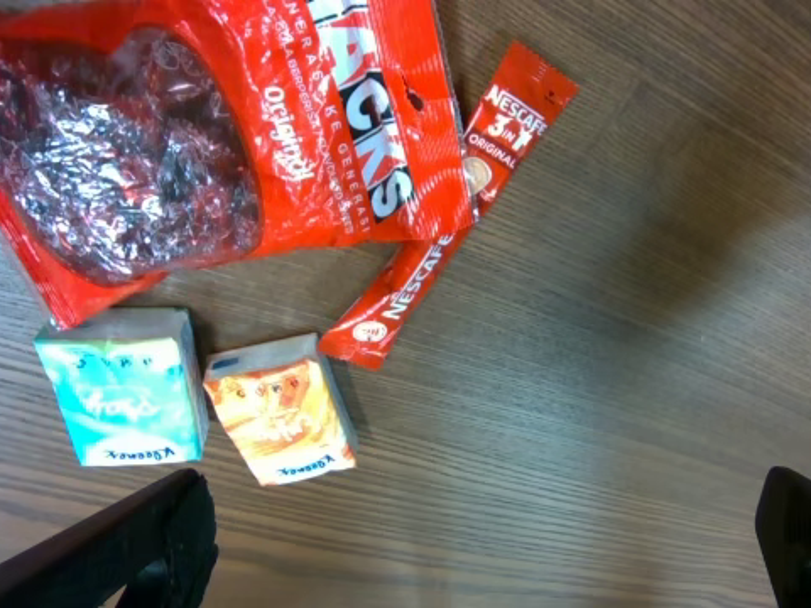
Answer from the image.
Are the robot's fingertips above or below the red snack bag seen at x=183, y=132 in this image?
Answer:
below
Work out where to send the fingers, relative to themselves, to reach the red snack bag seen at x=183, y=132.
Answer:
left by 91 mm, up by 46 mm, forward by 100 mm
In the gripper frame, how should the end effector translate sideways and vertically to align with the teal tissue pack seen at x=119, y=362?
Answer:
left by 147 mm, down by 44 mm
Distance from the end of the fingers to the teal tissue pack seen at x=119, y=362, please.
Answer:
about 191 mm
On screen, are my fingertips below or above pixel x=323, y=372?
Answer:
below
